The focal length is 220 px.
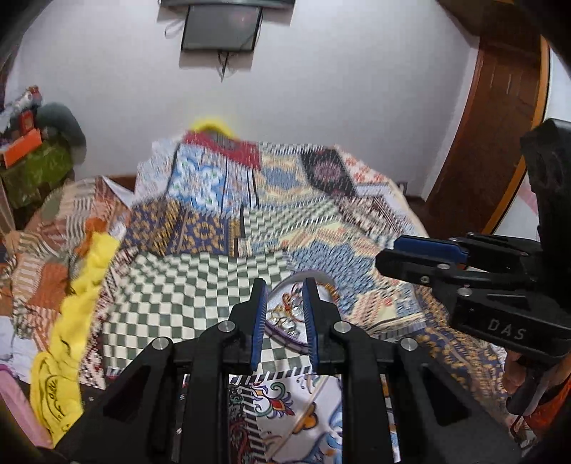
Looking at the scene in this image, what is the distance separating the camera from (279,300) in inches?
9.77

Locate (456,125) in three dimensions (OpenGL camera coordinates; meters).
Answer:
(1.633, 0.998, -1.431)

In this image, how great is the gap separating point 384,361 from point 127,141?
1.54 metres

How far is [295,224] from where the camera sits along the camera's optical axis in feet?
1.38

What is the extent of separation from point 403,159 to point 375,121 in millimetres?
517

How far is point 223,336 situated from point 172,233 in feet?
1.06

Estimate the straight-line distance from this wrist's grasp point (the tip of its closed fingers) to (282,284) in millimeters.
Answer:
129

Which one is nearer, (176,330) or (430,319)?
(176,330)

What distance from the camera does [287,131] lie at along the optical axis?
131.5cm

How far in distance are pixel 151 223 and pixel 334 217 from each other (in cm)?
35.4

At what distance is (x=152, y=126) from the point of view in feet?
3.40

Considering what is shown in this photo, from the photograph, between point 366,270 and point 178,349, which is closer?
point 178,349

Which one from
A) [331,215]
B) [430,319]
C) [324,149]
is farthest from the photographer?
[324,149]

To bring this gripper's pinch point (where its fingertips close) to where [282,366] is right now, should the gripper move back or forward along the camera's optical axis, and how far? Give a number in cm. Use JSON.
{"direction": "forward", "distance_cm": 8.1}

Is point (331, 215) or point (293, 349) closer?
point (293, 349)

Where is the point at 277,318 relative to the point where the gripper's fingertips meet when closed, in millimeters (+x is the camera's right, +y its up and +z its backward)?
(-10, -65, -101)

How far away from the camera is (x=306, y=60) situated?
1017mm

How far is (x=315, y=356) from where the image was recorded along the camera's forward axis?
0.07 m

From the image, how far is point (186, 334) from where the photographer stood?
0.685ft

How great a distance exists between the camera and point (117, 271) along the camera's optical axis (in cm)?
28.2

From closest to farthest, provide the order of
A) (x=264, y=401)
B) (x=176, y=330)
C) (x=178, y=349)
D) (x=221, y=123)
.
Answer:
(x=178, y=349), (x=264, y=401), (x=176, y=330), (x=221, y=123)

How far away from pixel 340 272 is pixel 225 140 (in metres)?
0.57

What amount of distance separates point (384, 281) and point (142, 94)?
1.43 metres

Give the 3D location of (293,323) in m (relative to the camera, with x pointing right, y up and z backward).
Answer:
(0.009, -0.105, -0.230)

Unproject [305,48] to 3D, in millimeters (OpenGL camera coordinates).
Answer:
(116, 1069, -958)

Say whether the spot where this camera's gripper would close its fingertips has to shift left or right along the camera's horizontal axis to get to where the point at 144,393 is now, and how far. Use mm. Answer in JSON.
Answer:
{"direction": "left", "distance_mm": 42}

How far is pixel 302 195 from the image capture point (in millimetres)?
557
